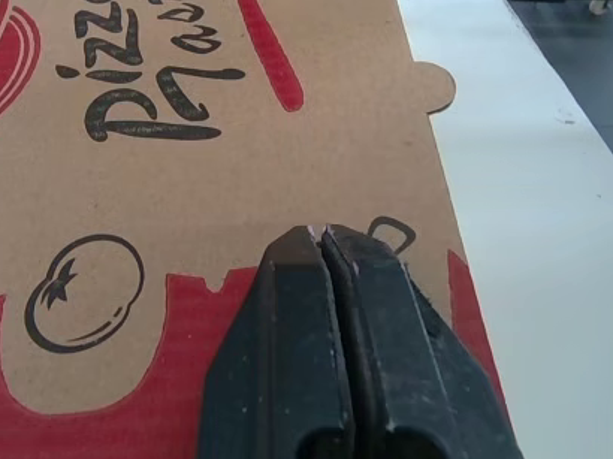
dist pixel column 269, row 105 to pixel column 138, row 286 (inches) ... 2
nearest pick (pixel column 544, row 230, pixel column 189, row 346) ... pixel column 189, row 346
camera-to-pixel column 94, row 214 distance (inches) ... 4
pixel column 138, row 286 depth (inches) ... 4
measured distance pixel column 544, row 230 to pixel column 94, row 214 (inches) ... 6
